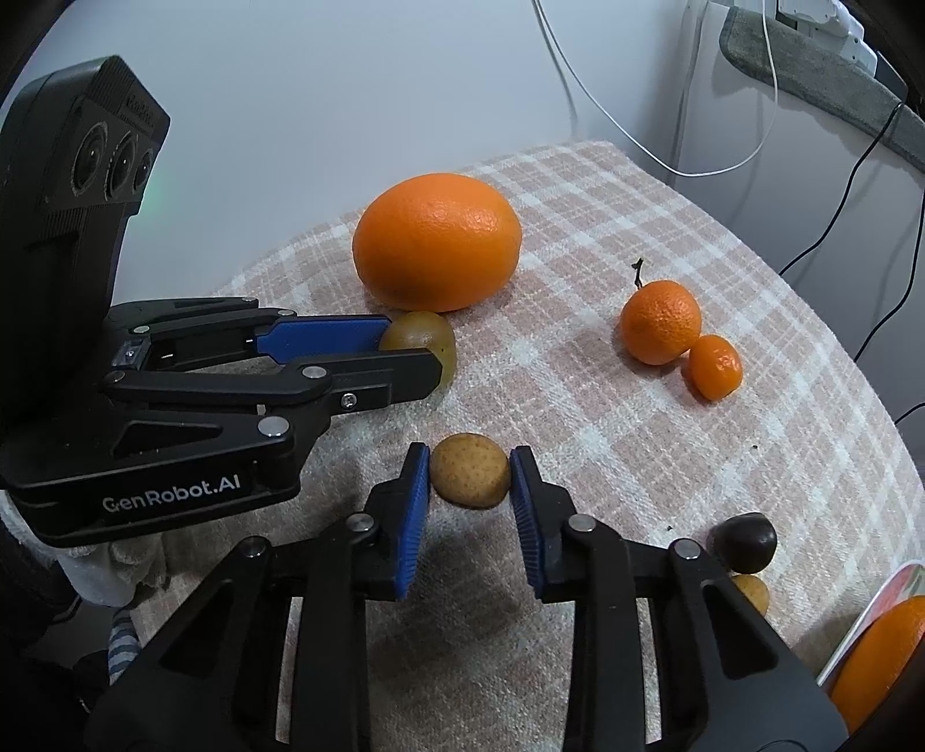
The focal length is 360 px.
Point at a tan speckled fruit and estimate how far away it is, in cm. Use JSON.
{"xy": [470, 478], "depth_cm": 10.7}
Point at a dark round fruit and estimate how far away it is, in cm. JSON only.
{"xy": [744, 539], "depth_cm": 8.2}
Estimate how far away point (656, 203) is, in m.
0.21
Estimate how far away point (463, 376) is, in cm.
14.8
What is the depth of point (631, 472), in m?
0.12
